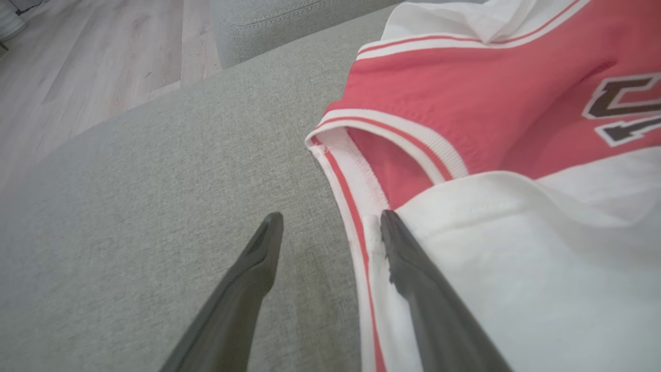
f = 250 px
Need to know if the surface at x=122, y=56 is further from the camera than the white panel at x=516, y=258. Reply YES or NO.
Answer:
YES
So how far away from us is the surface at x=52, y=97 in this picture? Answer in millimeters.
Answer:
The depth is 1090 millimeters.
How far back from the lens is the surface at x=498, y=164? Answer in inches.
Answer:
The camera is 3.7 inches from the surface at x=498, y=164.
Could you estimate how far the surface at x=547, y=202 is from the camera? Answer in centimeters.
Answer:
The camera is 8.2 centimeters from the surface at x=547, y=202.
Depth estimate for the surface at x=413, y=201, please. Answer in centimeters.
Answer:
Depth: 9.7 centimeters.
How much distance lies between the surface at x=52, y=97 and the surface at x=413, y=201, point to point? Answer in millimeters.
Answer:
That's roughly 1718 millimeters.
